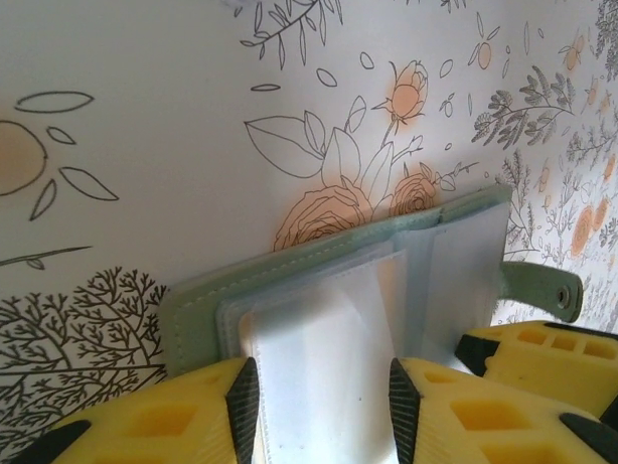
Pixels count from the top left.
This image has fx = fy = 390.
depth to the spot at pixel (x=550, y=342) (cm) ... 16.0
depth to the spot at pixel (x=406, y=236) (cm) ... 13.0
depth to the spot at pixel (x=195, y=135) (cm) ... 8.3
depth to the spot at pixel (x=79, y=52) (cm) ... 6.6
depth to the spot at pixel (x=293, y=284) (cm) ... 9.9
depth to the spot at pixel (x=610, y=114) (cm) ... 26.2
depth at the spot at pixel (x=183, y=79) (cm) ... 7.8
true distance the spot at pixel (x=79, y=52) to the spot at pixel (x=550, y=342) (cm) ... 18.4
